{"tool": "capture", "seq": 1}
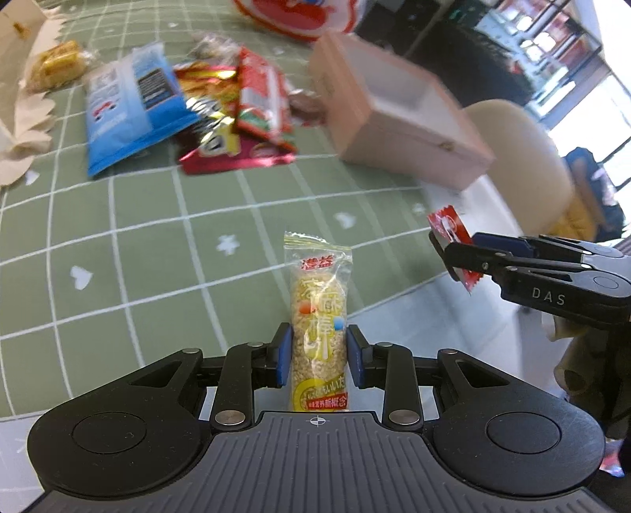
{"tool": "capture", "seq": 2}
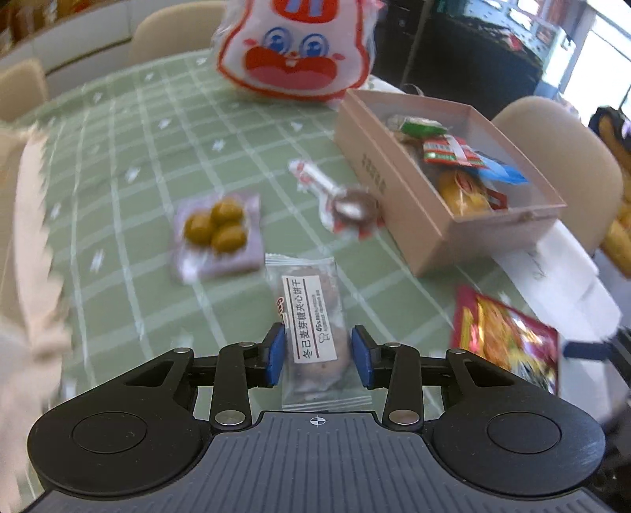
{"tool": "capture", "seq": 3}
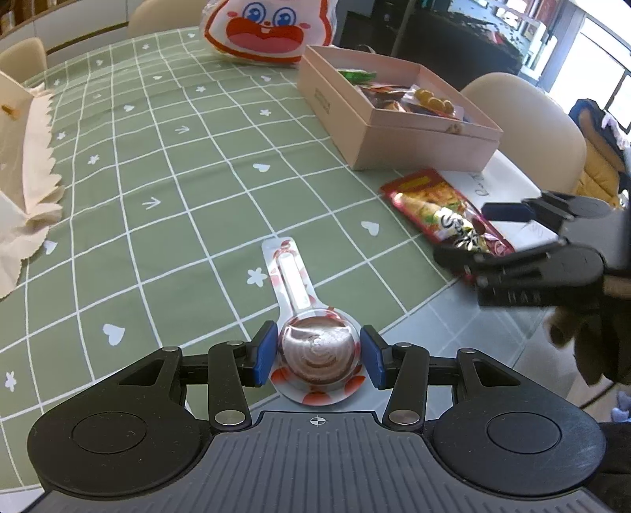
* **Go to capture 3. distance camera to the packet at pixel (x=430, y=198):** 23.8 cm.
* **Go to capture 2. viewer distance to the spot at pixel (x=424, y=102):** 30.9 cm.
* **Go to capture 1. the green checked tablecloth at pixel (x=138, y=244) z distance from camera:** 16.0 cm.
